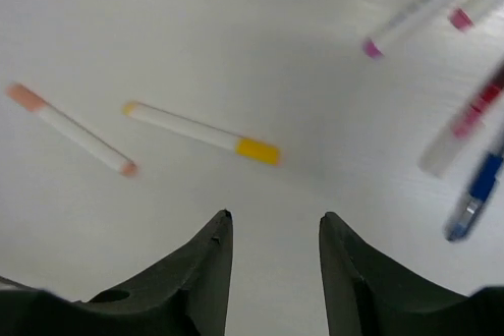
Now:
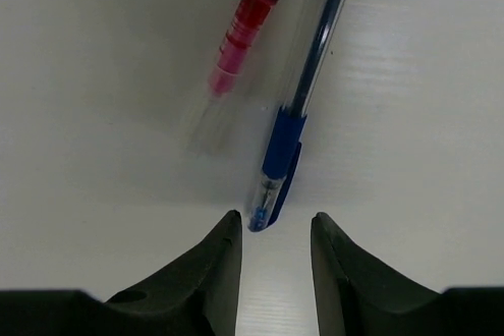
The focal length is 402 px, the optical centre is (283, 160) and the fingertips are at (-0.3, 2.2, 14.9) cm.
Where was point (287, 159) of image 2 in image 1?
[485, 189]
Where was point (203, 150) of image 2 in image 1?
[434, 172]
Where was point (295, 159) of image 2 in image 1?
[489, 189]
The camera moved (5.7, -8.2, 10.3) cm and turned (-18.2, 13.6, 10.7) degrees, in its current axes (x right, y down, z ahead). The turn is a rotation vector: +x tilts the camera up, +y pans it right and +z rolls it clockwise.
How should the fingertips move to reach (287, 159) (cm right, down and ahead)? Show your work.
In image 1: (485, 189)
Lens distortion: small
Without the rotation = (485, 189) rotated by (18.2, -13.6, -10.7) degrees = (372, 34)
Shift in y = 34 - 159 = -125 px
Pixels from centre = 34 - 160 = -126 px
Depth = (focal length · move down - pixels from centre · move ahead) / shift = (402 · (-8.2) - (-126) · 10.3) / (-125) = (-3296.4 - (-1297.8)) / (-125) = -1998.6 / (-125) = 16.0 cm
Right of the camera = (x - centre x) · depth / focal length = (287 - 283) · 16.0 / 402 = 0.2 cm
Down from the camera = (y - centre y) · depth / focal length = (159 - 160) · 16.0 / 402 = 0.0 cm
From the fingertips = (right, down, depth) - fingertips = (0.2, 0.0, 16.0) - (-0.3, 2.2, 14.9) = (0.5, -2.2, 1.1) cm
Between the fingers? no
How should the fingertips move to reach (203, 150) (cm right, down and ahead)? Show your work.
In image 1: (434, 172)
Lens distortion: small
Without the rotation = (434, 172) rotated by (18.2, -13.6, -10.7) degrees = (324, 24)
Shift in y = 24 - 150 = -126 px
Pixels from centre = 24 - 160 = -136 px
Depth = (focal length · move down - pixels from centre · move ahead) / shift = (402 · (-8.2) - (-136) · 10.3) / (-126) = (-3296.4 - (-1400.8)) / (-126) = -1895.6 / (-126) = 15.0 cm
Right of the camera = (x - centre x) · depth / focal length = (203 - 283) · 15.0 / 402 = -3.0 cm
Down from the camera = (y - centre y) · depth / focal length = (150 - 160) · 15.0 / 402 = -0.4 cm
From the fingertips = (right, down, depth) - fingertips = (-3.0, -0.4, 15.0) - (-0.3, 2.2, 14.9) = (-2.7, -2.6, 0.1) cm
Between the fingers? no
